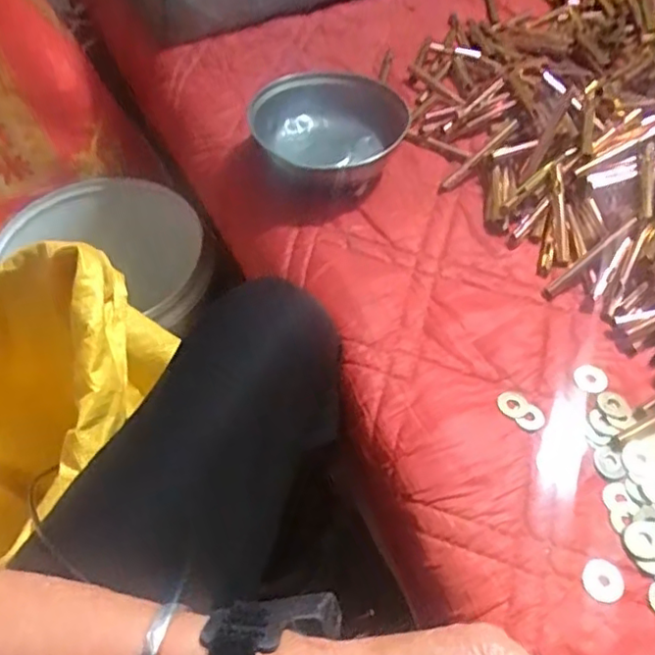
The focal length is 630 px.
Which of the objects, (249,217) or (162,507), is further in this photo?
(249,217)

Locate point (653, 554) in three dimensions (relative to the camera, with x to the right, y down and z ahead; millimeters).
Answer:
(196, 136, 376)

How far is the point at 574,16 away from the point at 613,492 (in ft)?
1.98

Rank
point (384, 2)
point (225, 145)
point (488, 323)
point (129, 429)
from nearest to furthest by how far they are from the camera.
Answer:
point (129, 429), point (488, 323), point (225, 145), point (384, 2)

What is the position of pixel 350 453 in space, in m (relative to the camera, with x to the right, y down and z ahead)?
(0.017, 0.092, 0.456)

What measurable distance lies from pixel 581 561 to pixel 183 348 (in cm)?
28.7

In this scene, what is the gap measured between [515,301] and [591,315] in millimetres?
59

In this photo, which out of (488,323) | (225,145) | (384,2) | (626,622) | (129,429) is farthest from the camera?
(384,2)

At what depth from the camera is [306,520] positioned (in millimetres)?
462

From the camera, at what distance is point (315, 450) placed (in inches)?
18.07

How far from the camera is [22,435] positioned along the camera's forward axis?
677 mm

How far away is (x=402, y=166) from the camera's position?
0.59m

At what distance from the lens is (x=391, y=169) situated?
0.59 m

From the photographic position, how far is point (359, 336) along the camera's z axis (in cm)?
46.9

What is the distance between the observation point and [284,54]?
0.75 m

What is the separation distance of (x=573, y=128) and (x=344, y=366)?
12.24 inches

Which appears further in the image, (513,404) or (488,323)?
(488,323)

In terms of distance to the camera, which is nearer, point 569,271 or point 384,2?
point 569,271

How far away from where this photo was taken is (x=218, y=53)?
72.3 centimetres

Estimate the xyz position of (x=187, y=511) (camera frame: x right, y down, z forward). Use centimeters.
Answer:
(-9.8, 12.9, 43.8)

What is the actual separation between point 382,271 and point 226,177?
17.9 centimetres

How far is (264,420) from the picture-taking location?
450 millimetres

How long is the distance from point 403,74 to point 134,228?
401 mm
